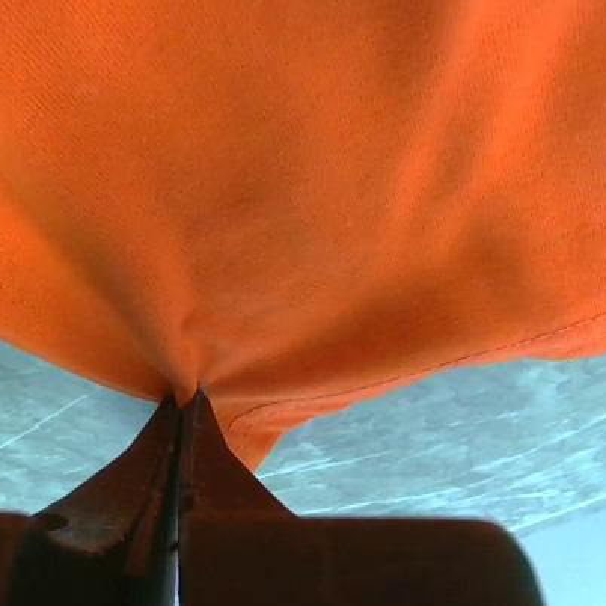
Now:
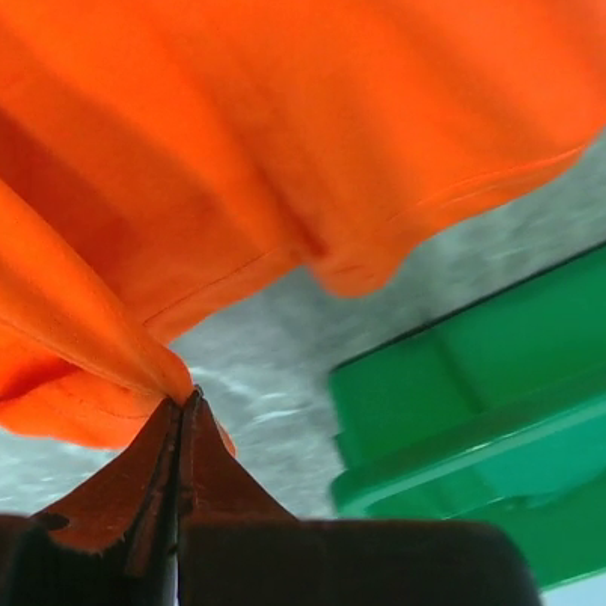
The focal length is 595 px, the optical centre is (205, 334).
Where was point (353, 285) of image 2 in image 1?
out of view
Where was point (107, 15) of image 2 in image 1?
out of view
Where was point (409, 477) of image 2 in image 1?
out of view
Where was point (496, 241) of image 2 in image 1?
out of view
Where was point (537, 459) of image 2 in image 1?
out of view
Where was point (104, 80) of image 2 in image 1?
out of view
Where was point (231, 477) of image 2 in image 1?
on the gripper
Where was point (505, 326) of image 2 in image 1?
out of view
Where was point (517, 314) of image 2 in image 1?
out of view
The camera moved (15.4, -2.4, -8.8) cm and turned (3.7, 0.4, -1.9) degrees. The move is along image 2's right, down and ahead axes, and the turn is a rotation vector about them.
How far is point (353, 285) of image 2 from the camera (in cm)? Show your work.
In image 1: out of view, so can't triangulate
Estimated depth ≈ 20.6 cm
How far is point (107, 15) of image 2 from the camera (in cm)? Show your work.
In image 1: out of view, so can't triangulate
Estimated depth ≈ 13.4 cm
